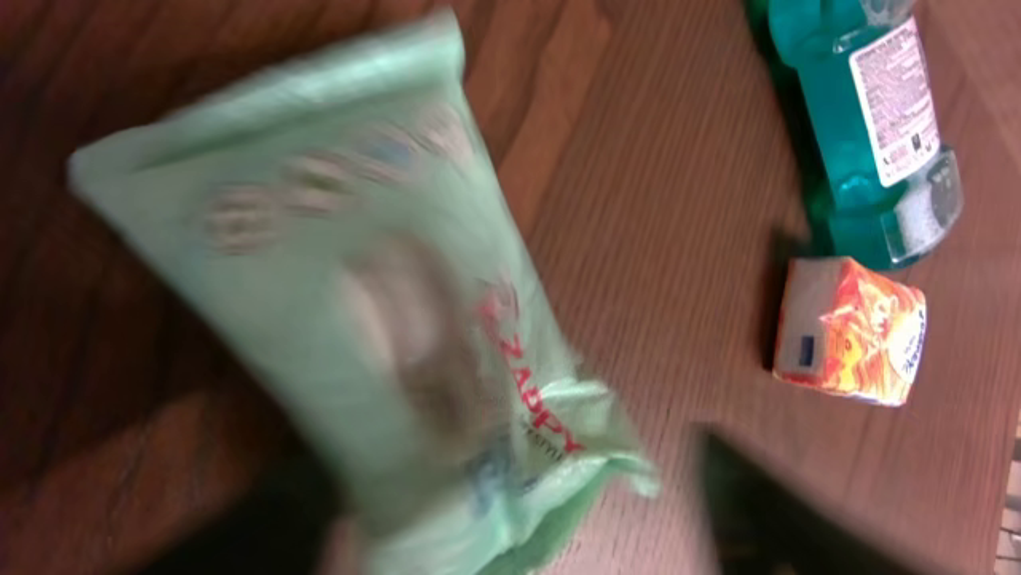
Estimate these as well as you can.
### If the small orange snack packet @ <852, 313> should be pushed toward the green pouch, do the fingers go on its left or right side in the camera image?
right

### If you nudge a selection box from the small orange snack packet @ <852, 313> to the green pouch on this image using arrow keys, do you press left or right?
left

### With y measured upward from the image's bottom edge, is the y of the green pouch greater than the y of the small orange snack packet @ <852, 313>?
yes

### For someone facing the lens head-on, which arm, right or left, would have to reach across their body to touch the bottle @ <887, 206>?
right

### Which of the green pouch or the bottle @ <887, 206> could the wrist camera touch with a longer straight move?
the bottle

